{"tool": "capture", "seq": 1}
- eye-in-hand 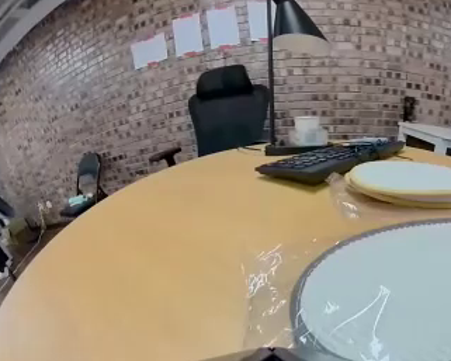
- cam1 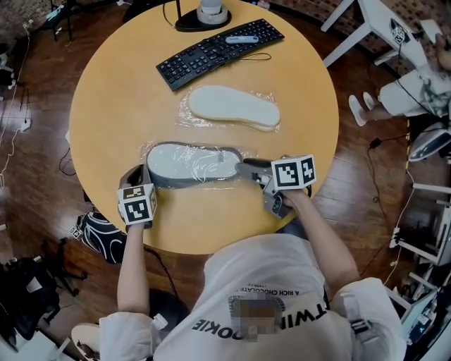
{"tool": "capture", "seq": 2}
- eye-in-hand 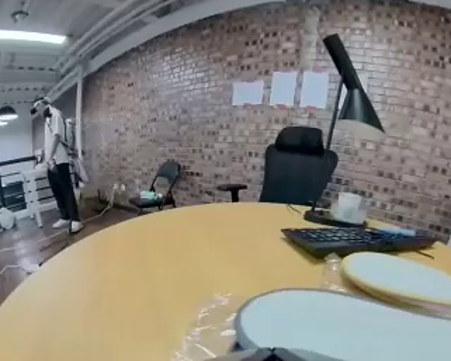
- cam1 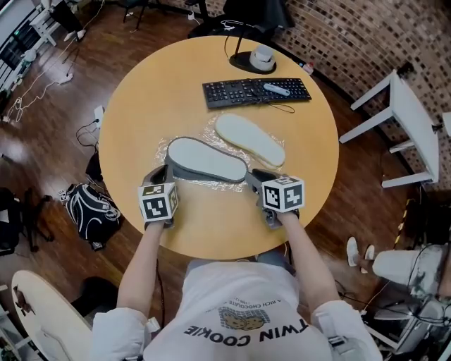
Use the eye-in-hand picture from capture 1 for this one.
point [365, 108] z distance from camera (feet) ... 4.7
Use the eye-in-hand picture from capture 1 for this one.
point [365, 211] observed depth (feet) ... 0.7
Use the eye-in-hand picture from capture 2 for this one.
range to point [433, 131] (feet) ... 3.8
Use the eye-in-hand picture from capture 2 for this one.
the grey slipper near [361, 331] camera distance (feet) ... 0.4
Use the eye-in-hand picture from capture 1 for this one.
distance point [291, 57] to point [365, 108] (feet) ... 2.2
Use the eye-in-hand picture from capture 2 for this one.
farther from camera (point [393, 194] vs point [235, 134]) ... point [235, 134]
